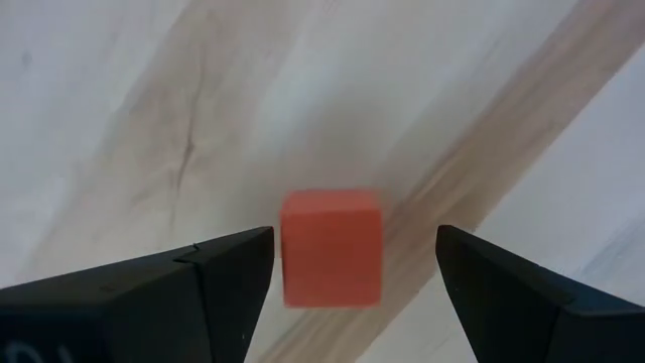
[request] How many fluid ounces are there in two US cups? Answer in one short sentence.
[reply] Two US cups hold 16 fluid ounces.
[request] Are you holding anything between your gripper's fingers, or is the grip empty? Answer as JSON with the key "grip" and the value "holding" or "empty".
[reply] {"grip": "empty"}
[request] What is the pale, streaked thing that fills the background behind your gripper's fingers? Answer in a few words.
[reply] A wood-grain surface
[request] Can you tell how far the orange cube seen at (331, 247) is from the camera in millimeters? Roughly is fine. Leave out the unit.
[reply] 96
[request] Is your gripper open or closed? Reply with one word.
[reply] Open
